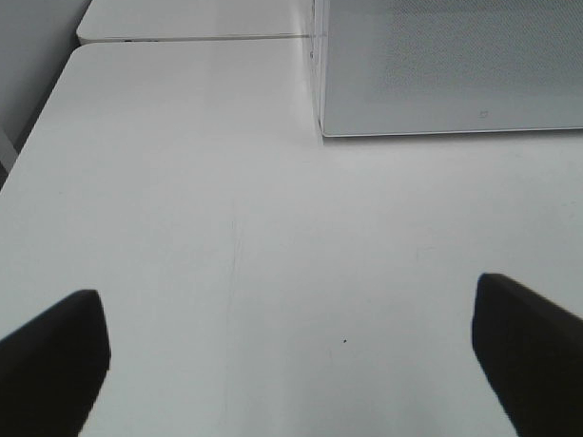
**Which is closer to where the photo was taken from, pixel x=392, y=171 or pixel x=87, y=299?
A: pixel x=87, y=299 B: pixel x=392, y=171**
A

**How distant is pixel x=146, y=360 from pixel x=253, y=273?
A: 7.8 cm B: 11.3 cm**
B

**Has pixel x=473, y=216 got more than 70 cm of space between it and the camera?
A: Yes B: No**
B

